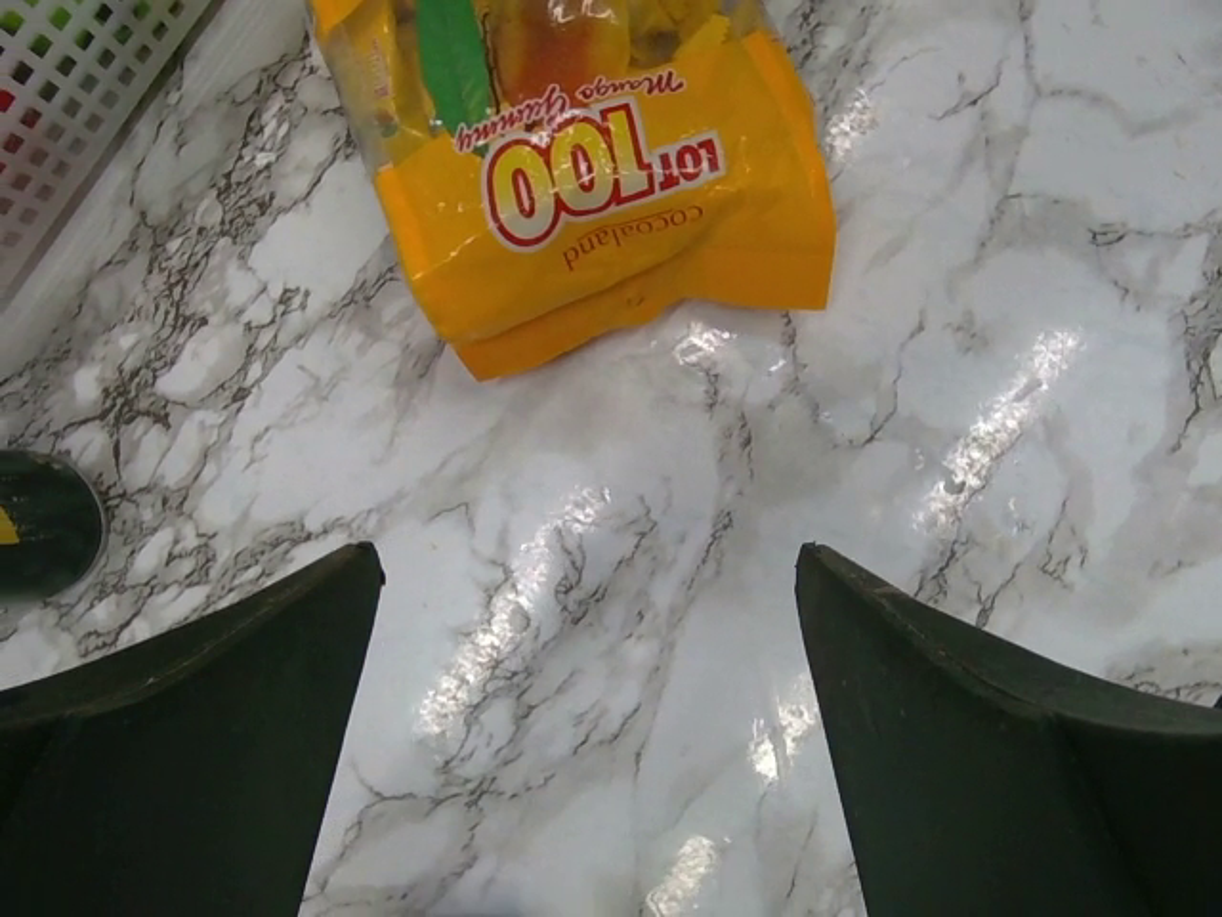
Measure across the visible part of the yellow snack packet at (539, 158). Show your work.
Physical size ≈ 12.9 cm
Endpoints: (378, 193), (810, 102)
Size in the image = √((810 − 378)² + (193 − 102)²) = 441 px
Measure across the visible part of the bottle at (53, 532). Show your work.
Physical size ≈ 4.9 cm
Endpoints: (53, 459), (53, 595)
Size in the image = 595 − 459 = 136 px
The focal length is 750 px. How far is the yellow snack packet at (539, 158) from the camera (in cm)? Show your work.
Distance from the camera = focal length × physical size ÷ size in the image = 750 × 12.9 ÷ 441 = 21.9 cm
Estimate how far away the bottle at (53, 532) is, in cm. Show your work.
Distance from the camera = focal length × physical size ÷ size in the image = 750 × 4.9 ÷ 136 = 27.0 cm
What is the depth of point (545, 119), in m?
0.20
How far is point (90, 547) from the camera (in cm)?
27.7
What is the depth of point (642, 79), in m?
0.21
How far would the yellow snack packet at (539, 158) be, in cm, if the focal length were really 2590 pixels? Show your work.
Distance from the camera = focal length × physical size ÷ size in the image = 2590 × 12.9 ÷ 441 = 75.8 cm
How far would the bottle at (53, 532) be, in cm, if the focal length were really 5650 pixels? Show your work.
Distance from the camera = focal length × physical size ÷ size in the image = 5650 × 4.9 ÷ 136 = 203.6 cm
